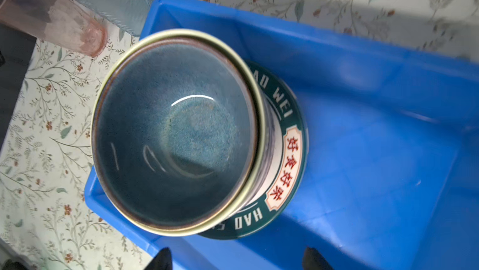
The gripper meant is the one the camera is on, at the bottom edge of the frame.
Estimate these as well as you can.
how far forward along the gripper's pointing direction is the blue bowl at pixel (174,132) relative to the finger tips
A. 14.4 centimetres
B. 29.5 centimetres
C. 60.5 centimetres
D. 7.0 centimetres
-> A. 14.4 centimetres
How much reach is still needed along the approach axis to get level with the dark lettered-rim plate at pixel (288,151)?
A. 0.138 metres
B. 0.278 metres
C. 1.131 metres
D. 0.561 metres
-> A. 0.138 metres
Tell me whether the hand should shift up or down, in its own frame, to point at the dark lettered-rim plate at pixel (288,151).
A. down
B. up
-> A. down
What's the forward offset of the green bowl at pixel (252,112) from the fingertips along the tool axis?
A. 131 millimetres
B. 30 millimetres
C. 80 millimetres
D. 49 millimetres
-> C. 80 millimetres
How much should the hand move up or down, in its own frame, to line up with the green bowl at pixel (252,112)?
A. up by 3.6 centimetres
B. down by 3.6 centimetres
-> A. up by 3.6 centimetres
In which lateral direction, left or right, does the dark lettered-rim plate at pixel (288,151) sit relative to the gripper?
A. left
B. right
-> B. right
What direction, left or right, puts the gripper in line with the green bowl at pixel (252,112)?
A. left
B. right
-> B. right
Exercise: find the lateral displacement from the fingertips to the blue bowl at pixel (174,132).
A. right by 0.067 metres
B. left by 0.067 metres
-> B. left by 0.067 metres
